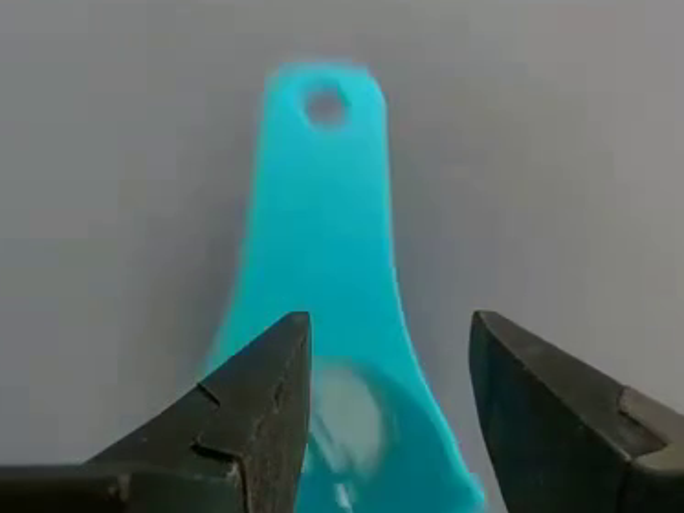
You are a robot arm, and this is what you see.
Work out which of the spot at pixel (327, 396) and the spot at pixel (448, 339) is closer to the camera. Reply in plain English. Comparing the spot at pixel (327, 396) and the spot at pixel (448, 339), the smaller distance from the camera belongs to the spot at pixel (327, 396).
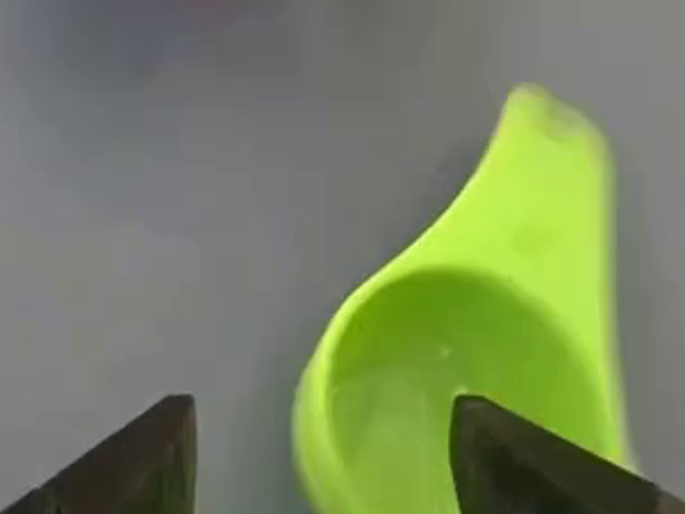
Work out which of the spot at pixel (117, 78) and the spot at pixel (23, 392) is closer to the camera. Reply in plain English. Comparing the spot at pixel (117, 78) and the spot at pixel (23, 392), the smaller distance from the camera belongs to the spot at pixel (23, 392).
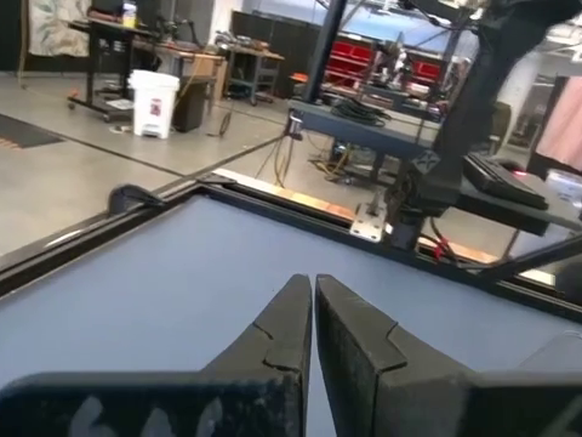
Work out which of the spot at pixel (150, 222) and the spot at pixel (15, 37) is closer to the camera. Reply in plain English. Comparing the spot at pixel (150, 222) and the spot at pixel (15, 37), the smaller distance from the camera belongs to the spot at pixel (150, 222).
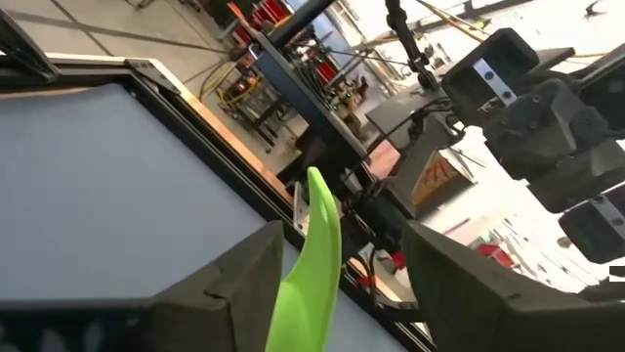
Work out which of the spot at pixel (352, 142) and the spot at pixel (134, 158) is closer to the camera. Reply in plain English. Comparing the spot at pixel (352, 142) and the spot at pixel (134, 158), the smaller distance from the camera belongs to the spot at pixel (134, 158).
